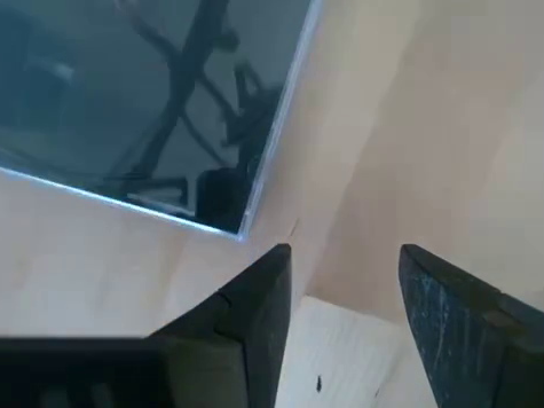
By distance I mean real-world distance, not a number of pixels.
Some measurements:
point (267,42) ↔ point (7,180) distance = 9.6cm.
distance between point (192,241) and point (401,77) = 9.3cm.
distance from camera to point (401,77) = 12.7cm.
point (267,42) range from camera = 12.1cm.
